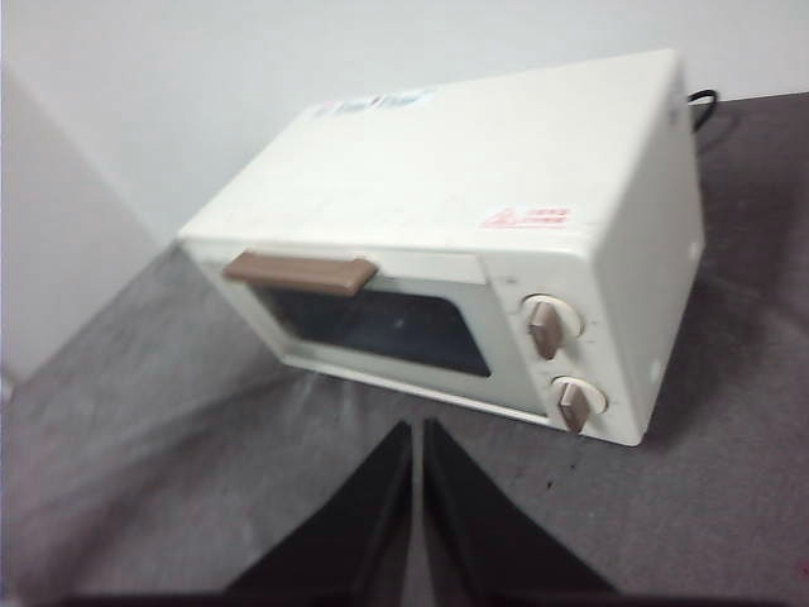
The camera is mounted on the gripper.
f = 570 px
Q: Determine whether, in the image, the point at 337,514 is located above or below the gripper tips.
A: below
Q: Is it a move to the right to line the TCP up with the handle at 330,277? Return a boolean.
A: false
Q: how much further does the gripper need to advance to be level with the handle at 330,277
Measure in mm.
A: 256 millimetres
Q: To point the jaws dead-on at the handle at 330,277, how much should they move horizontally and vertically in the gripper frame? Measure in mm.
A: 57 millimetres to the left, 50 millimetres down
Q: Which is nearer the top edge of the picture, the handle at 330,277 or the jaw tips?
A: the handle at 330,277
